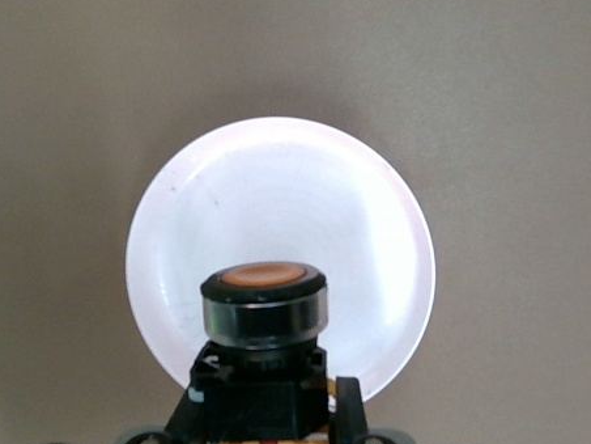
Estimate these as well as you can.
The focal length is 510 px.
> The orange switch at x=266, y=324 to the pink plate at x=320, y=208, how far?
17.4 cm
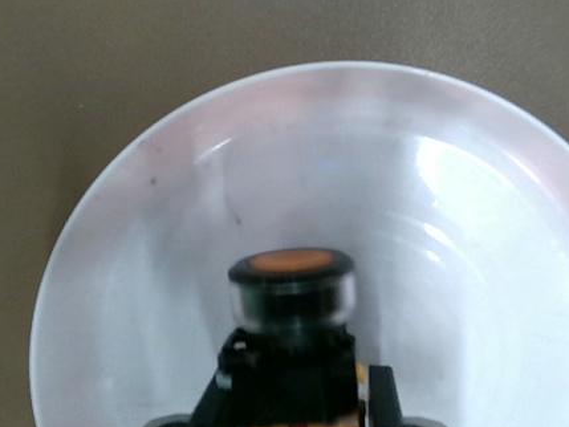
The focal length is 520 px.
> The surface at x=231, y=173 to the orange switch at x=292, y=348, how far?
5.3 cm
